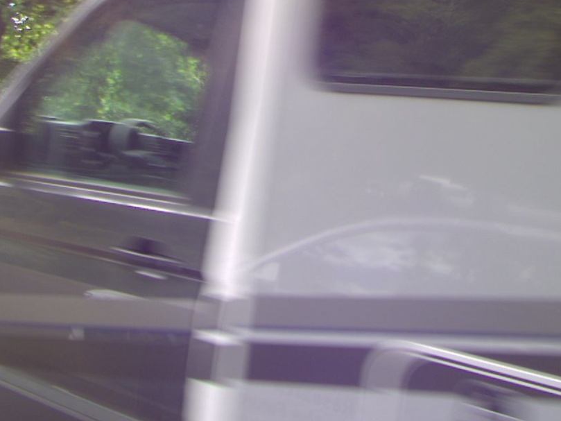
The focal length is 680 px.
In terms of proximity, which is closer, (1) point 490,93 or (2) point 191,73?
(1) point 490,93

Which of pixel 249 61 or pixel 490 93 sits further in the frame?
pixel 249 61

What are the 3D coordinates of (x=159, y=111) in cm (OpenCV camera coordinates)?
(-38, -30, 216)

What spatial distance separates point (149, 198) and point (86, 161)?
448 mm

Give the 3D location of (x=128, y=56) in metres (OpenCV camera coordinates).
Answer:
(-0.51, -0.50, 2.30)

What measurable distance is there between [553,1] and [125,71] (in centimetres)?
134

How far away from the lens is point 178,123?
2.30 m

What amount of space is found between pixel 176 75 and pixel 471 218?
103 centimetres

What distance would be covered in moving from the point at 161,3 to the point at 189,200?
26.6 inches

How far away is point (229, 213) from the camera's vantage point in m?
1.95

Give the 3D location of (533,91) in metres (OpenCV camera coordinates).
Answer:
(0.51, -0.23, 1.36)

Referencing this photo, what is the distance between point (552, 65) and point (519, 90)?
0.19 metres

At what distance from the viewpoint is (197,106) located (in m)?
2.03

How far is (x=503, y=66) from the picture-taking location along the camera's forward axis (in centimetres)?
168

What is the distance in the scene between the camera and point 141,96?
226 cm

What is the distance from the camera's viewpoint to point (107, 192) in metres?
2.27

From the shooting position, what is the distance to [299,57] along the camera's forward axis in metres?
1.74

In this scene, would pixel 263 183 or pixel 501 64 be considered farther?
pixel 263 183

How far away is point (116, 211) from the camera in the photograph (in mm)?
2181

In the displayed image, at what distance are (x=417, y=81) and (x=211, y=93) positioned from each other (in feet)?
2.08

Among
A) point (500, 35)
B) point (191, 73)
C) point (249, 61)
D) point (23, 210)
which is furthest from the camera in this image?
point (23, 210)

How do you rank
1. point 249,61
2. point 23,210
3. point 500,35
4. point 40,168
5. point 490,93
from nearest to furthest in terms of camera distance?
point 500,35, point 490,93, point 249,61, point 23,210, point 40,168

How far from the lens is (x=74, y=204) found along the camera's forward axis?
7.53ft
